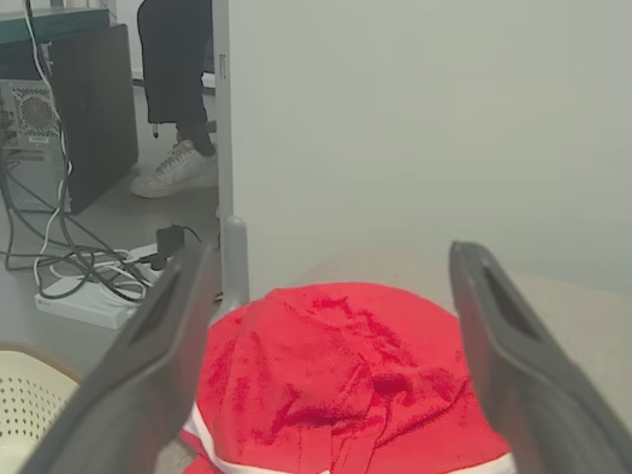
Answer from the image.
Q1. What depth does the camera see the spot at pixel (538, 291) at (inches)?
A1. 20.6 in

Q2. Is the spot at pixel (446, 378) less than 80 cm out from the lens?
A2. yes

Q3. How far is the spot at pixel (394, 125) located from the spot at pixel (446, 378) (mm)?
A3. 540 mm

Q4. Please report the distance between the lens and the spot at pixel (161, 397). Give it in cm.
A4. 7.9 cm

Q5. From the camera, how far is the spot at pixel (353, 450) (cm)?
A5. 31.6 cm

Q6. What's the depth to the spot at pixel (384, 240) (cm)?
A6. 90.0 cm

